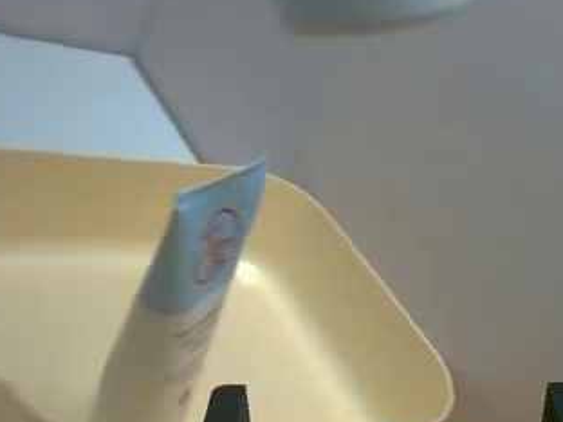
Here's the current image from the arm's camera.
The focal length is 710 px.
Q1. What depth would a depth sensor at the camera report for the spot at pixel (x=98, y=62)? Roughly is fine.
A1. About 769 mm.

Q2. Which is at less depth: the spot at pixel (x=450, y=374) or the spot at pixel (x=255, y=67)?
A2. The spot at pixel (x=450, y=374).

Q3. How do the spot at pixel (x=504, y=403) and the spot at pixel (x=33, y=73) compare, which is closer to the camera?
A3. The spot at pixel (x=504, y=403).

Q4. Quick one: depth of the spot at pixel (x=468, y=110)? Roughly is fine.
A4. About 428 mm.

